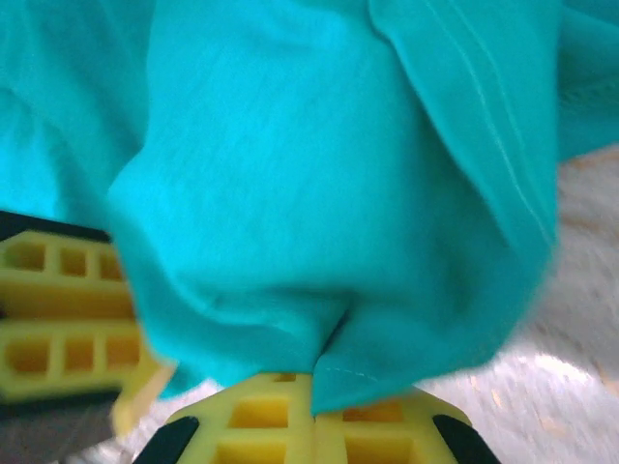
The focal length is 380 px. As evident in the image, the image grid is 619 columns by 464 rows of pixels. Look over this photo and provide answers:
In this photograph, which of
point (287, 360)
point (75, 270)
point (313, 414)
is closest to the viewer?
point (313, 414)

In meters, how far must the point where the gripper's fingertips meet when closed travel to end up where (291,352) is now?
0.01

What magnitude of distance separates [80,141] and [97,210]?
0.03 m

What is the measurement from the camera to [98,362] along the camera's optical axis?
0.339ft

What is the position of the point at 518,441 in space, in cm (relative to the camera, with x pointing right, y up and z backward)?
(6.2, -6.2, -11.2)

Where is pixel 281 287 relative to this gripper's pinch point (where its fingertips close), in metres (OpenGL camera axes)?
(-0.008, 0.022, -0.001)

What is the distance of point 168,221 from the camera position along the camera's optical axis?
10.0cm

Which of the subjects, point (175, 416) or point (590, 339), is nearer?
point (175, 416)

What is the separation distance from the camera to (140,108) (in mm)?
155

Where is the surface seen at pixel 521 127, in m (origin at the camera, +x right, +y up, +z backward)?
(0.050, 0.025, -0.088)

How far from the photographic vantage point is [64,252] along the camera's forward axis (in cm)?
11.9

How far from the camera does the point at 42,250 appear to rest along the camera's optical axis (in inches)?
4.56

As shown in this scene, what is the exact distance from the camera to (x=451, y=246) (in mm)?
98

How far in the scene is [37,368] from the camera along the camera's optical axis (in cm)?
9.7

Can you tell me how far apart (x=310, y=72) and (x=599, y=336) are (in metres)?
0.10

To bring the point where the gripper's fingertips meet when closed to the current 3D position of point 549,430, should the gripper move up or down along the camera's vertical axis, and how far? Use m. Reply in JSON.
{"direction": "down", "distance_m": 0.021}

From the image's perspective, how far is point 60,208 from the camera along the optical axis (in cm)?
18.2

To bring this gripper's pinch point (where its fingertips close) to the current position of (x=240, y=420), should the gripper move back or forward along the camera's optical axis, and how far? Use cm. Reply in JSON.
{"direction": "back", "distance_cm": 2.3}

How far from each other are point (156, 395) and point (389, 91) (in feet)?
0.38

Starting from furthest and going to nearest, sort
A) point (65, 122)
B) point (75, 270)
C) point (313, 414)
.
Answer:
1. point (65, 122)
2. point (75, 270)
3. point (313, 414)

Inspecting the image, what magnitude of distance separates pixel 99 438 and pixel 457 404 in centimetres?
10.9

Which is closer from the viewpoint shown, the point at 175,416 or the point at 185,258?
the point at 175,416

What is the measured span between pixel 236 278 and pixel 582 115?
92mm

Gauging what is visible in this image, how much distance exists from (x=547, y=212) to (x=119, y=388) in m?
0.12

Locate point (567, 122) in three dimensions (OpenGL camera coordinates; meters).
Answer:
(0.062, 0.026, -0.090)

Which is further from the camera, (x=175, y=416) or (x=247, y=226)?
(x=247, y=226)

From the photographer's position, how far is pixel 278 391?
0.07 meters
